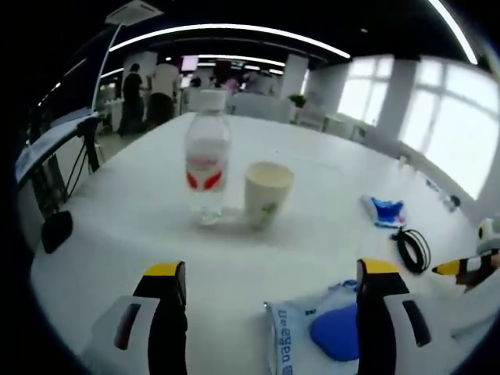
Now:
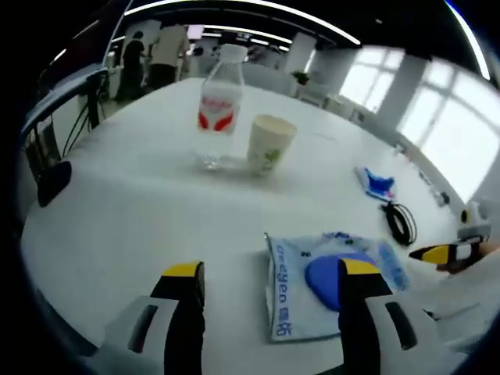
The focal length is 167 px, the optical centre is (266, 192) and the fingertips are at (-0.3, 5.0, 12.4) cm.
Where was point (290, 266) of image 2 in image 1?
[293, 327]
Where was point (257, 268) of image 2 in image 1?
[259, 330]
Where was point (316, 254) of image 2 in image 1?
[322, 310]
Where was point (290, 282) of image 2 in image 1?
[294, 342]
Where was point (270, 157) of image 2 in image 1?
[268, 210]
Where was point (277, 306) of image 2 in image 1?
[280, 367]
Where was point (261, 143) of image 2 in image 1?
[256, 198]
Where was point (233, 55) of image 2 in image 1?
[213, 103]
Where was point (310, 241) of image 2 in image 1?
[315, 297]
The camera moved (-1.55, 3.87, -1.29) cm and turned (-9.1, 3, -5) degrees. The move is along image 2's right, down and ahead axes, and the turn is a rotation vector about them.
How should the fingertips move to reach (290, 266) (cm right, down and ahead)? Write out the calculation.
Same point in image 1: (293, 327)
Lens distortion: too large to triangulate
Depth ≈ 15.2 cm
Right of the camera ≈ 2.4 cm
Down from the camera ≈ 7.4 cm
Offset = (right, down, depth) − fingertips = (2.4, 7.4, 15.2) − (-0.3, 5.0, 12.4) = (2.7, 2.4, 2.8) cm
If I closed now, would that point be between the fingertips? no
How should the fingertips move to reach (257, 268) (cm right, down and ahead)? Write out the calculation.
Same point in image 1: (259, 330)
Lens distortion: too large to triangulate
Depth ≈ 15.7 cm
Right of the camera ≈ -0.9 cm
Down from the camera ≈ 7.7 cm
Offset = (right, down, depth) − fingertips = (-0.9, 7.7, 15.7) − (-0.3, 5.0, 12.4) = (-0.6, 2.7, 3.3) cm
If I closed now, would that point be between the fingertips? no
